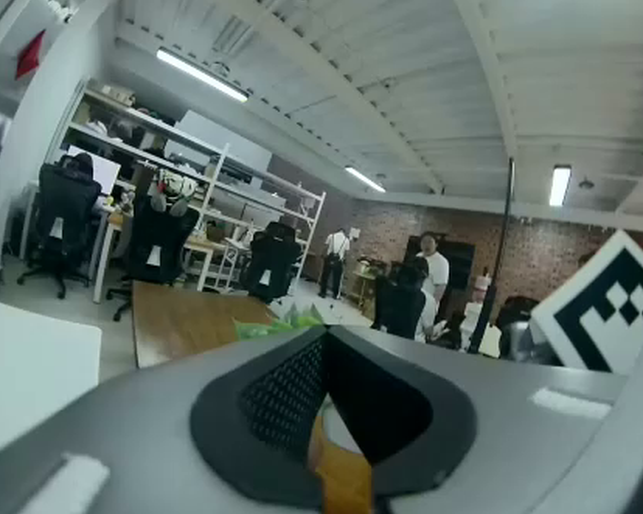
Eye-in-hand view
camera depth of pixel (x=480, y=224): 3628 millimetres
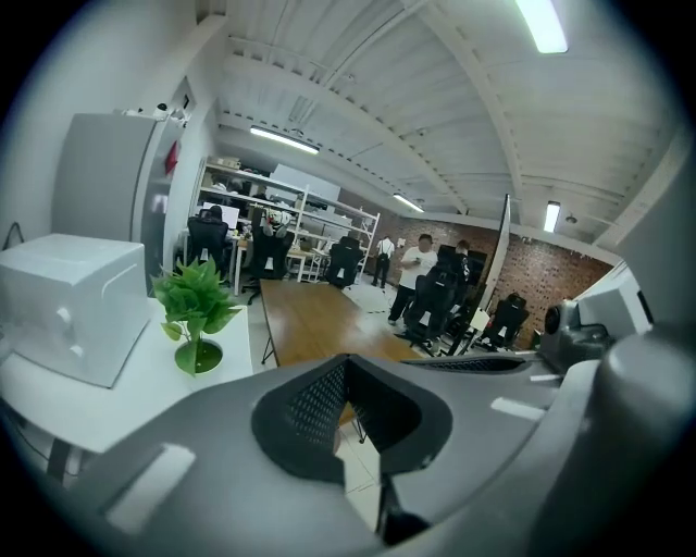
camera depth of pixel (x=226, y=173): 2169 millimetres
